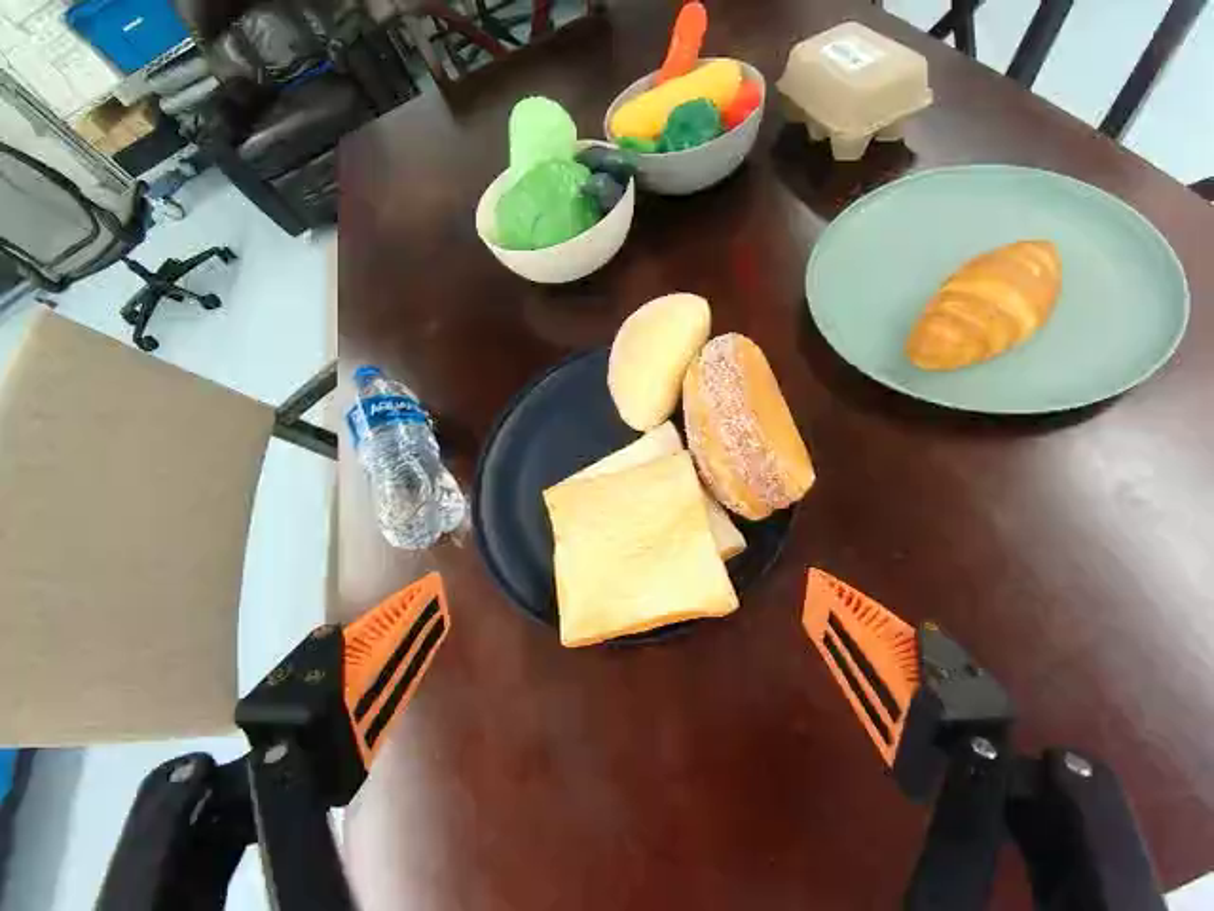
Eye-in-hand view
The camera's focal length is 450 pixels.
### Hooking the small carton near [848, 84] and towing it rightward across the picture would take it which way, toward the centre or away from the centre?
Away from the centre.

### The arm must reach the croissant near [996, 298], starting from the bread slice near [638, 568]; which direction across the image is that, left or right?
Right.

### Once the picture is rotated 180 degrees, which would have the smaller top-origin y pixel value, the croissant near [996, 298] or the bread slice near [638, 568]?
The bread slice.

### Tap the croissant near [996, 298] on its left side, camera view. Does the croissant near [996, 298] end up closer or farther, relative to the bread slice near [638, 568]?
Farther.

